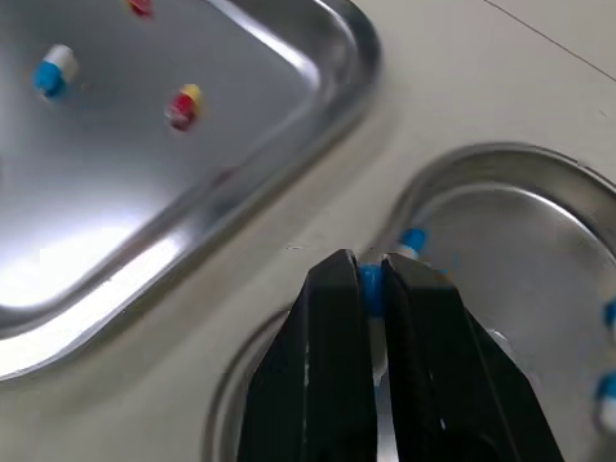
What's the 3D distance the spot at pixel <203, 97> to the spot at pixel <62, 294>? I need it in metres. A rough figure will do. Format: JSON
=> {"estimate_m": 0.10}
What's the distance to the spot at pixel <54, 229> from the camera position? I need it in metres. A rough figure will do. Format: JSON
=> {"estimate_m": 0.19}
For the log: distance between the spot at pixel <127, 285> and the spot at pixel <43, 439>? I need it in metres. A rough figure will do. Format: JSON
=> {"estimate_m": 0.05}
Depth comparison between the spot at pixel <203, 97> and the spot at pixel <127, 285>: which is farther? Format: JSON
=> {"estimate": "spot at pixel <203, 97>"}
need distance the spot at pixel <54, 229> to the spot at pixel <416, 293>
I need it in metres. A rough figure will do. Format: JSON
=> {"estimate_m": 0.16}
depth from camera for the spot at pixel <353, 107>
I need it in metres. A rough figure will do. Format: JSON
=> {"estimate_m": 0.19}
